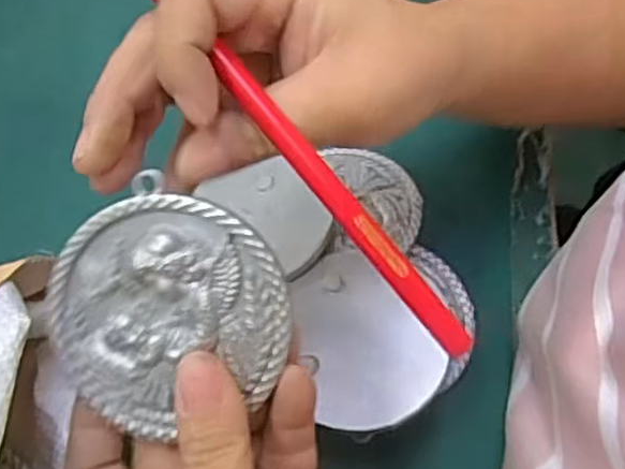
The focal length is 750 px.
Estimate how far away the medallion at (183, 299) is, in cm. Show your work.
Edge pixels: (157, 185), (157, 443)
Actual span ≈ 7.7 cm
Span in the image = 443 - 185 = 258 px
Distance from the camera = focal length × actual span / span in the image = 750 × 7.7 / 258 = 22.4 cm
